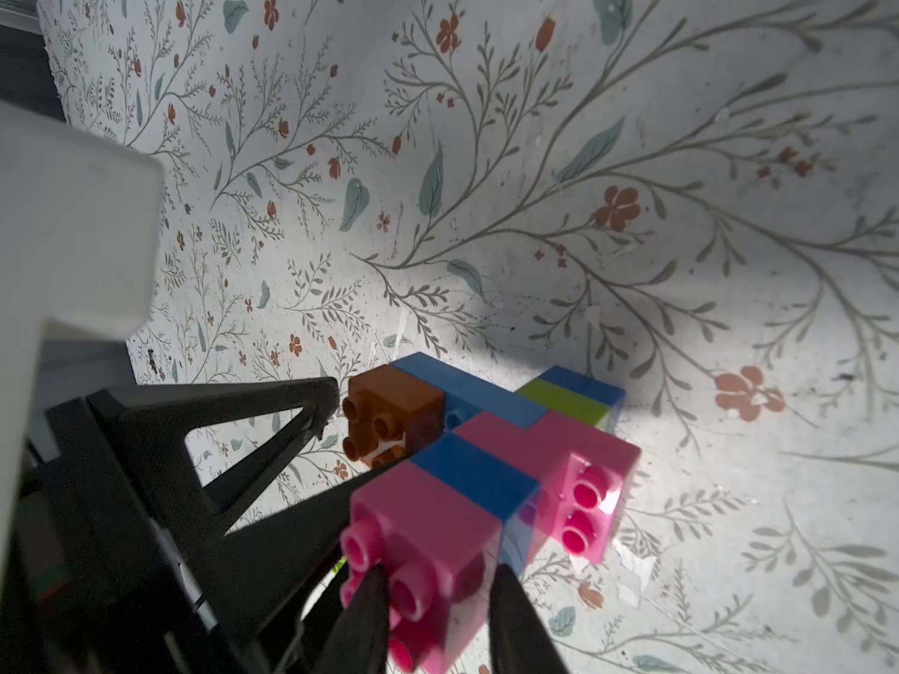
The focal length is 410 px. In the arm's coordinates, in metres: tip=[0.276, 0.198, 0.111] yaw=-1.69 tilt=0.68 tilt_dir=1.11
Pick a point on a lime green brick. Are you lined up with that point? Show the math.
Lime green brick: at (569, 403)
Going straight down, the gripper lands at: (448, 585)
Error right in the picture: about -0.003 m
Error up in the picture: about 0.020 m
Picture right, in the arm's axes = (cos(yaw), sin(yaw)) = (cos(-1.69), sin(-1.69)) = (-0.119, -0.993)
Picture up, in the arm's axes = (-sin(yaw), cos(yaw)) = (0.993, -0.119)
Move = error right * picture right + error up * picture up = -0.003 * (-0.119, -0.993) + 0.020 * (0.993, -0.119) = (0.020, 0.001) m
Target = tip + move = (0.276, 0.198) + (0.020, 0.001) = (0.296, 0.199) m
Length of the move = sqrt(0.020^2 + 0.001^2) = 0.02002 m
Lined up (within 0.02 m)? 0.02002 >= 0.02, so no
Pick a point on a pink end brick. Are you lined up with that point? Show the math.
Pink end brick: at (581, 463)
Going straight down, the gripper lands at: (448, 585)
Error right in the picture: about 0.013 m
Error up in the picture: about 0.015 m
Picture right, in the arm's axes = (cos(yaw), sin(yaw)) = (cos(-1.69), sin(-1.69)) = (-0.119, -0.993)
Picture up, in the arm's axes = (-sin(yaw), cos(yaw)) = (0.993, -0.119)
Move = error right * picture right + error up * picture up = 0.013 * (-0.119, -0.993) + 0.015 * (0.993, -0.119) = (0.013, -0.015) m
Target = tip + move = (0.276, 0.198) + (0.013, -0.015) = (0.289, 0.183) m
Length of the move = sqrt(0.013^2 + (-0.015)^2) = 0.01985 m
Lined up (within 0.02 m)? 0.01985 < 0.02, so yes
